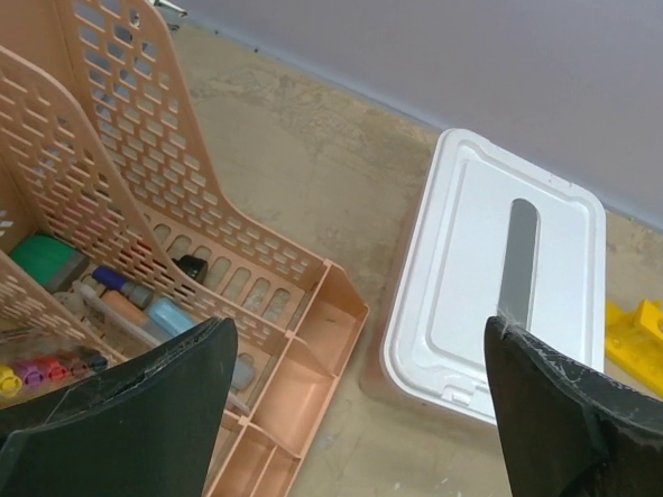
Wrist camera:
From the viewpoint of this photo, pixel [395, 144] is sixty-seven centimetres away.
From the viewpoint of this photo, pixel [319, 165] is sixty-two centimetres away.
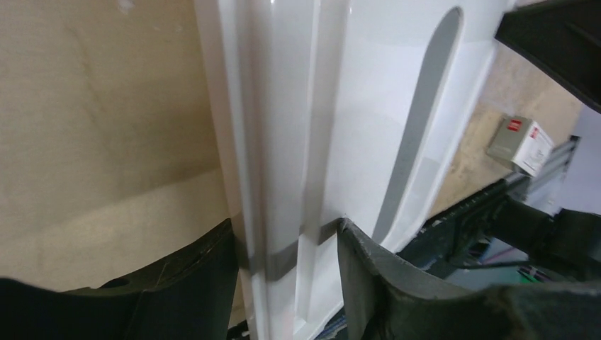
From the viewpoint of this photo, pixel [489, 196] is forty-three centimetres away.
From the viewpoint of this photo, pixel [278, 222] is eleven centimetres away.
